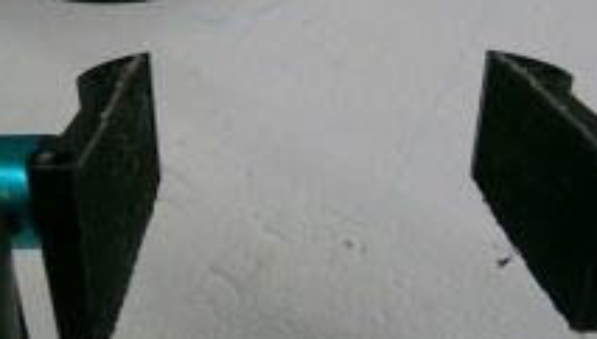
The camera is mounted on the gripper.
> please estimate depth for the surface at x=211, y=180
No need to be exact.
18 centimetres
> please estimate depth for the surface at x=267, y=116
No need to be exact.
20 centimetres
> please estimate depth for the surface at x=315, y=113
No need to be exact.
20 centimetres
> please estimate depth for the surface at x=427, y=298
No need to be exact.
17 centimetres
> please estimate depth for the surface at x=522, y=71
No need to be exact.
10 centimetres
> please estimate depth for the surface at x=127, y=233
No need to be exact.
10 centimetres
